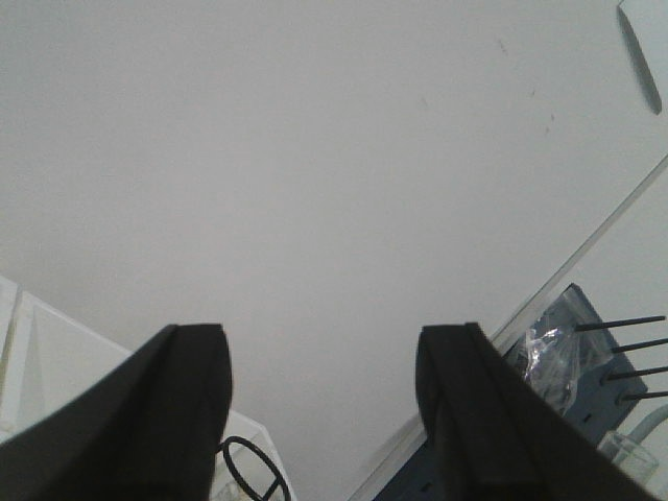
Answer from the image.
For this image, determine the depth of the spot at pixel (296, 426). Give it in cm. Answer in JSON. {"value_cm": 71.6}
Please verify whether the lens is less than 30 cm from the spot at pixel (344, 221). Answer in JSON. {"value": false}
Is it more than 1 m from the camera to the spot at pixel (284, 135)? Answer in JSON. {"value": false}
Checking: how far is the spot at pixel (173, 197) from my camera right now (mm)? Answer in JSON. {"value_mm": 537}
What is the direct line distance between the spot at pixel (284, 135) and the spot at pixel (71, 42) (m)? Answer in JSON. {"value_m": 0.217}
